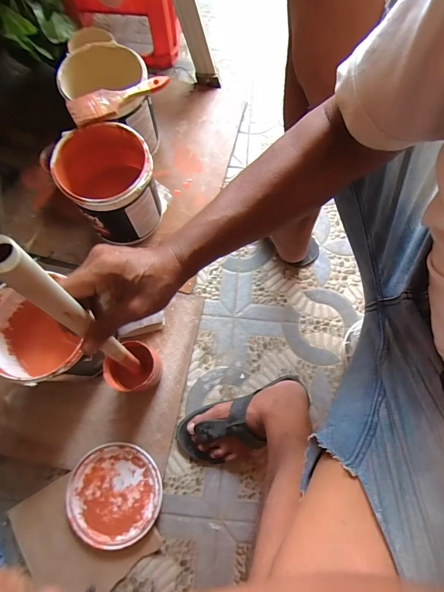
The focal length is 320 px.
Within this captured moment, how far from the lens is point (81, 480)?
60.9cm

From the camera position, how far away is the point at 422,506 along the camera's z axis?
0.28 meters

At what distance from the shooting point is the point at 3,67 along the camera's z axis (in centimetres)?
74.9

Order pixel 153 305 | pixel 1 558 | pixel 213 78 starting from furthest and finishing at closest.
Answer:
pixel 213 78 > pixel 1 558 > pixel 153 305

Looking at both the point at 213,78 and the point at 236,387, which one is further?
the point at 213,78

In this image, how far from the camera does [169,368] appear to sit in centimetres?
67.7

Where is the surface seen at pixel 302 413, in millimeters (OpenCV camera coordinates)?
(134, 197, 532)

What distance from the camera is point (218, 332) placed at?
0.71 metres

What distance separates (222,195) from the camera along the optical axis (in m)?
0.35

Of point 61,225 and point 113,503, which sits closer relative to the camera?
point 113,503

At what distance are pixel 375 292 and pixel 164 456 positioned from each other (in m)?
0.50

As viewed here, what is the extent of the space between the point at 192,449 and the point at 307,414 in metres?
0.25

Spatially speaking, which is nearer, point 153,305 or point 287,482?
point 153,305

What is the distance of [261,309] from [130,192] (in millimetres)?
368

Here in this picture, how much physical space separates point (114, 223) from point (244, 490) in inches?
23.29

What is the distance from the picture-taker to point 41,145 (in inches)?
33.33

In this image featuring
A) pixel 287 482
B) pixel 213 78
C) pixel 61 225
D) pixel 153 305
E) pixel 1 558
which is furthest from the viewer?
pixel 213 78

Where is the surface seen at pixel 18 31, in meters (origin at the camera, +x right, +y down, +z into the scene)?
(-0.424, -0.550, 0.662)

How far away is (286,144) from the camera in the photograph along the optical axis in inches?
13.21

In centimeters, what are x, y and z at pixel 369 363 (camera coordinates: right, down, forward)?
(18.8, 8.6, 40.5)

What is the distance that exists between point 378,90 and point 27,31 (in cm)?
76.7

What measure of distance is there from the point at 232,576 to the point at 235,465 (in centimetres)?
18.3

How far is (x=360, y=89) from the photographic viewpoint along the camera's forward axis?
0.27 m
